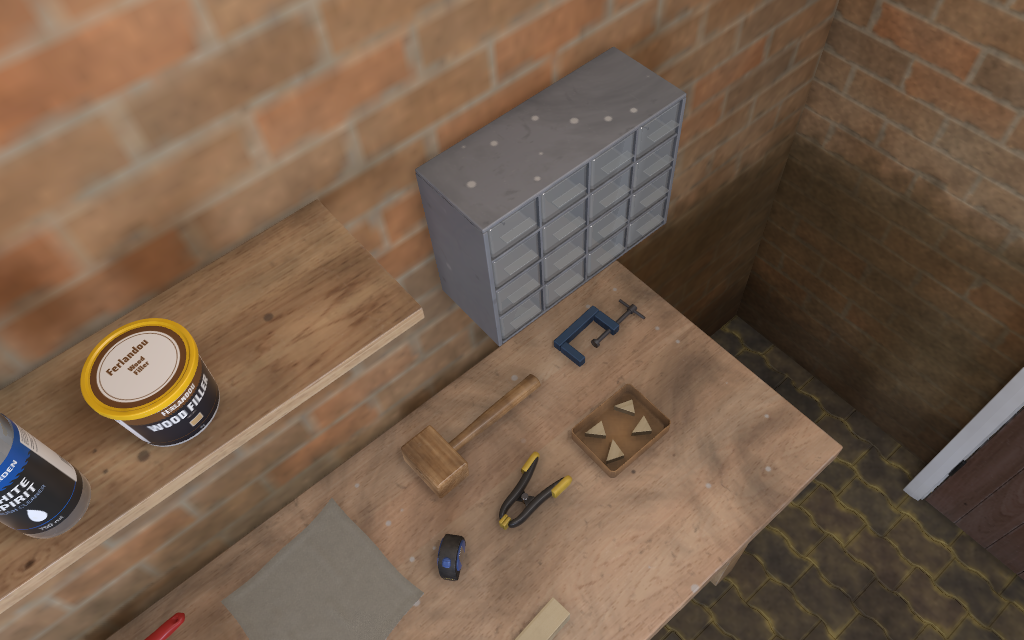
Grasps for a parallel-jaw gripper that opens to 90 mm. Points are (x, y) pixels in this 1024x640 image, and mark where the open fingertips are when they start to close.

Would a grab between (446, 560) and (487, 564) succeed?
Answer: No

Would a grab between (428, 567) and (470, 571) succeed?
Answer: Yes

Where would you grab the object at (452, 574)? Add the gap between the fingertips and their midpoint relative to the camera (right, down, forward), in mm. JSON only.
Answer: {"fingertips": [[434, 553], [468, 559]], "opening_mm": 61, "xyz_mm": [-108, 419, 1356]}

